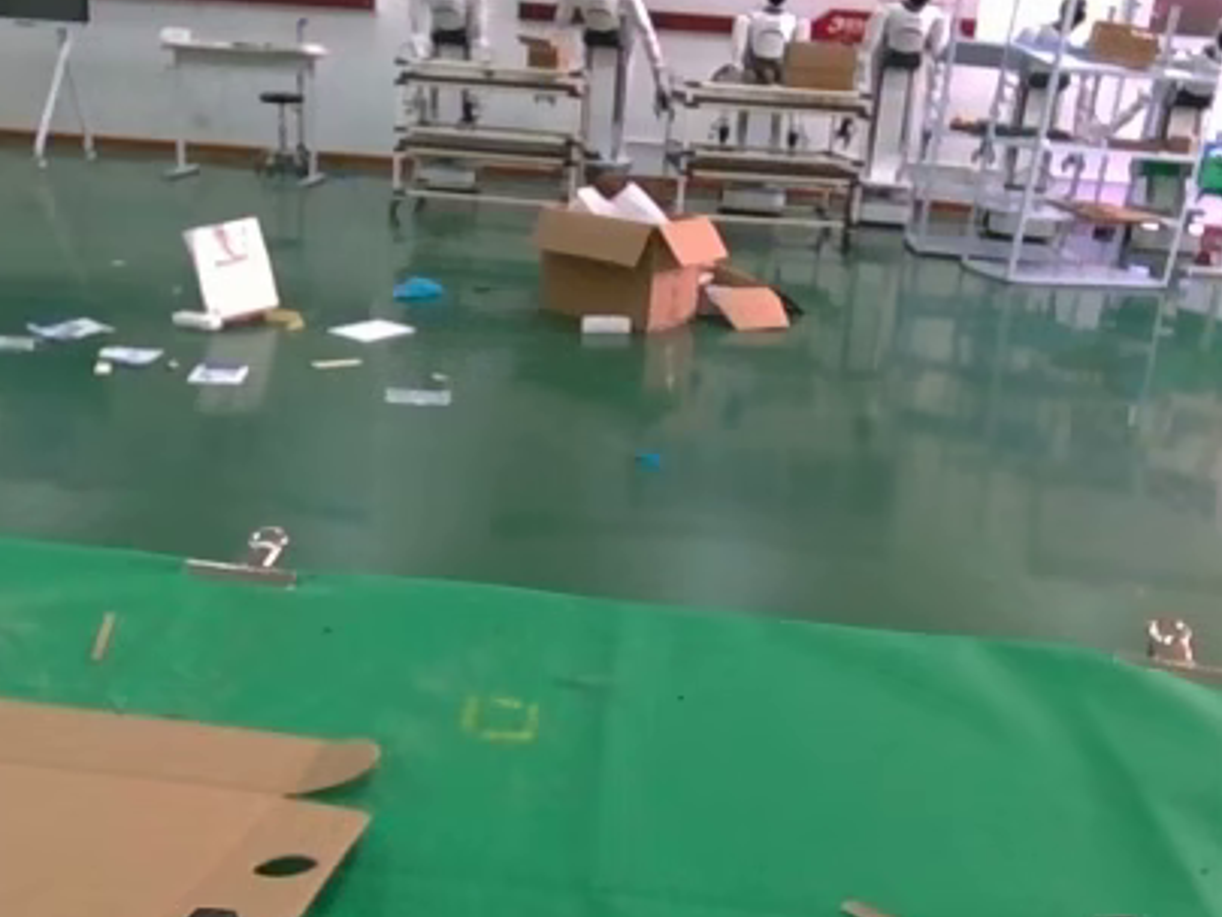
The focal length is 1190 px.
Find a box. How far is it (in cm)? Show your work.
Pixel: (603, 264)
Edge pixels: (542, 264), (699, 277)
Span in pixels = sqrt((699 - 542)^2 + (277 - 264)^2) = 158 px
True span ≈ 58.7 cm
Distance from the camera = focal length * true span / span in pixels = 1190 * 58.7 / 158 = 442.1 cm
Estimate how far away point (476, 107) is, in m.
6.212
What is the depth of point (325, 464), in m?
2.998
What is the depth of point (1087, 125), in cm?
501.4
